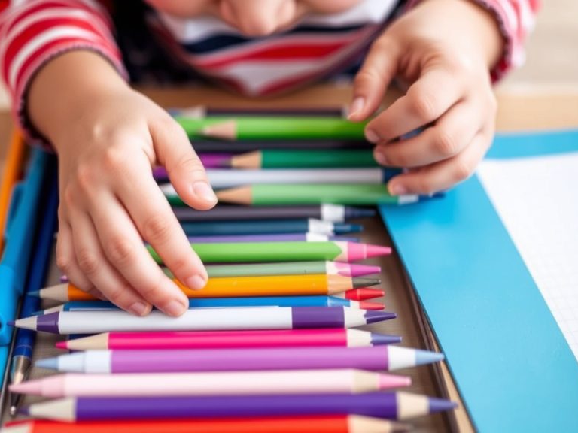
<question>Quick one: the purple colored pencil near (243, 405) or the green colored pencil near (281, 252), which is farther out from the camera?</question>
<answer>The green colored pencil</answer>
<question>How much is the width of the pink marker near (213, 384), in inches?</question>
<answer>0.4in</answer>
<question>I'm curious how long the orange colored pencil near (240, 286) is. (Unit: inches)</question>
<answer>6.1in</answer>
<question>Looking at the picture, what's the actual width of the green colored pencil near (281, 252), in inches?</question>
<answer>0.3in</answer>
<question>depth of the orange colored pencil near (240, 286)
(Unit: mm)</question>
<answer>468mm</answer>
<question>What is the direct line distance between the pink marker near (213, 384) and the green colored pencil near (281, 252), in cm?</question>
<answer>8.4cm</answer>
